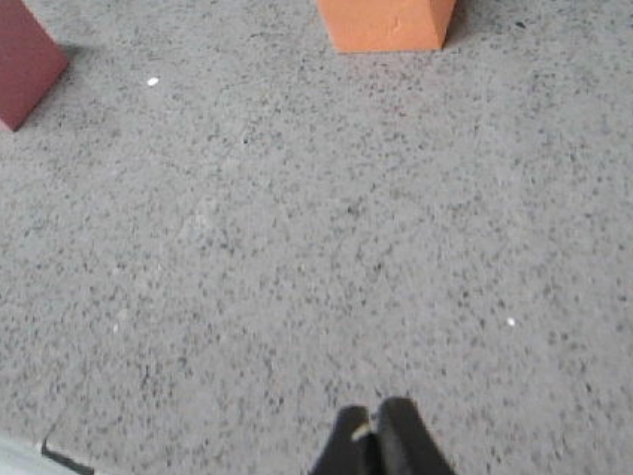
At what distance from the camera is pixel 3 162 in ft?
1.446

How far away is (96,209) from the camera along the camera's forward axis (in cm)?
39.4

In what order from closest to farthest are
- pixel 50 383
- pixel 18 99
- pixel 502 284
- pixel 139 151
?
pixel 502 284 → pixel 50 383 → pixel 139 151 → pixel 18 99

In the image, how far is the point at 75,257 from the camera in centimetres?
37.9

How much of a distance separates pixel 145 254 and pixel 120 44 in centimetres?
17.2

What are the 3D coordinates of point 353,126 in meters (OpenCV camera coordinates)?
(0.018, -0.056, 0.369)

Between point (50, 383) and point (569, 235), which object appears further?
point (50, 383)

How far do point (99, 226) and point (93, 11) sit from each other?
0.186m

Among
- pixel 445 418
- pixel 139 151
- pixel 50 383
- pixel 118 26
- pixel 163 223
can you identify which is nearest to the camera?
pixel 445 418

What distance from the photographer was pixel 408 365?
0.935 feet

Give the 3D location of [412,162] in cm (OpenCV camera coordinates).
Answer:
(4.5, -3.5, 34.3)

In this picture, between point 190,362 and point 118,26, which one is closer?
point 190,362

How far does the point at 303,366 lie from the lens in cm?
30.0

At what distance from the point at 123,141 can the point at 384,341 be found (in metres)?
0.205

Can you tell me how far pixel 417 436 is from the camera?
0.098 meters

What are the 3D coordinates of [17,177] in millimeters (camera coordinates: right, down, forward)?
(-166, -33, 429)

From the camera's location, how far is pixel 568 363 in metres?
0.264

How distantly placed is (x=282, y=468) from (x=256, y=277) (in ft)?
0.297

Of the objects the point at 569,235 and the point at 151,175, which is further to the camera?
the point at 151,175

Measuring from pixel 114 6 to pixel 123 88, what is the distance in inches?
3.25

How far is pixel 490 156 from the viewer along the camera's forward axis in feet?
1.083

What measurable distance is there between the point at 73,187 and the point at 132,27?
0.413 feet

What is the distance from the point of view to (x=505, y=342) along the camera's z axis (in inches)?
10.90
